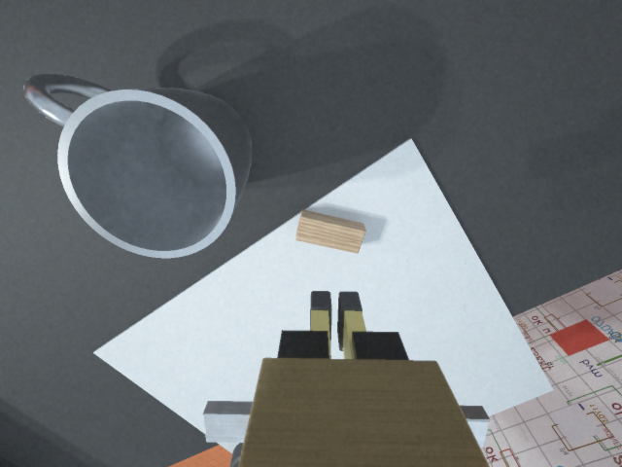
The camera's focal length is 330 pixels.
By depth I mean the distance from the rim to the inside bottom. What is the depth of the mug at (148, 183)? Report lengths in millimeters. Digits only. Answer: 93
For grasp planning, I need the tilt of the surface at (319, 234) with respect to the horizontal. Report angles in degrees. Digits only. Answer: 0
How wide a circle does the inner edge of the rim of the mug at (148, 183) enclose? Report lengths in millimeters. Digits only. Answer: 74
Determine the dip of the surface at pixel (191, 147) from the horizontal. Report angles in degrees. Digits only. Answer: 0
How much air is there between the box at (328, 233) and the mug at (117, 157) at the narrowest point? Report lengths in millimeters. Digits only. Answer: 50
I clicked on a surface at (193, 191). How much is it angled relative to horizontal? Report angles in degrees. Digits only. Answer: 82
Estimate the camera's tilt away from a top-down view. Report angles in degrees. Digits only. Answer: 26
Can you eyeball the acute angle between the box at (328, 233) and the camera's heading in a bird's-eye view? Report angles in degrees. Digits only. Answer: 75
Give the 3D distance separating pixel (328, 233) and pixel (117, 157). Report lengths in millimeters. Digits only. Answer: 150
